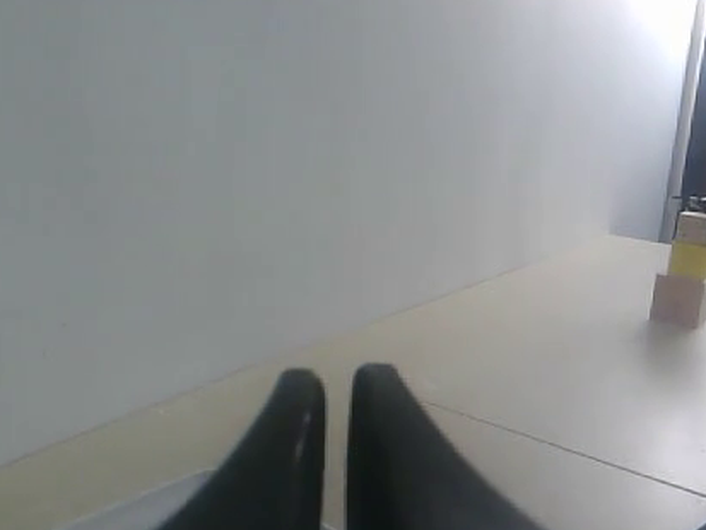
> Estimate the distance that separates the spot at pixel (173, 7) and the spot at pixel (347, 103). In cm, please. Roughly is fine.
35 centimetres.
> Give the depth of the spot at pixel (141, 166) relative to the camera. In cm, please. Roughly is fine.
88 centimetres.
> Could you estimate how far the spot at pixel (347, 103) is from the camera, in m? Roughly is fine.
1.17 metres.
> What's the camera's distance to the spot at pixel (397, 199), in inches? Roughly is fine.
53 inches.
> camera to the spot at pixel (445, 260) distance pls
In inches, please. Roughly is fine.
60 inches.
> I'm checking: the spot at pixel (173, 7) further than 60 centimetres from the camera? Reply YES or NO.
YES.
